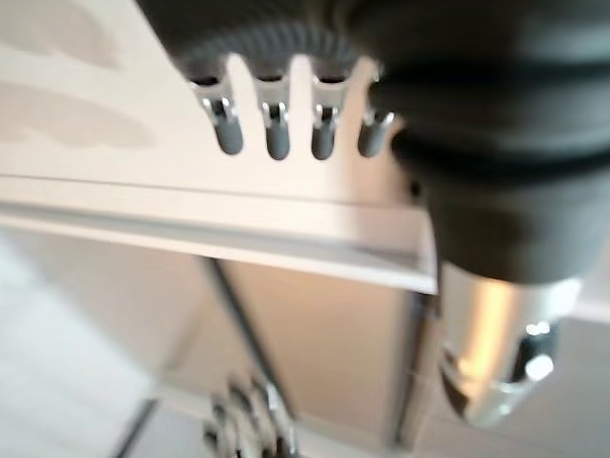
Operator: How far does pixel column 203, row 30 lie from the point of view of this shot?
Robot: Approx. 0.075 metres
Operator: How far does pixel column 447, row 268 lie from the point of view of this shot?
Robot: Approx. 0.075 metres
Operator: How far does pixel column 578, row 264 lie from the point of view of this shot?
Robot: Approx. 0.061 metres
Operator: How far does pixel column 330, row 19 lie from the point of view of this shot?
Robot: Approx. 0.064 metres
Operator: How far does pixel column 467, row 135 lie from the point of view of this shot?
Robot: Approx. 0.055 metres
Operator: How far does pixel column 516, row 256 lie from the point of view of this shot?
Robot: Approx. 0.062 metres
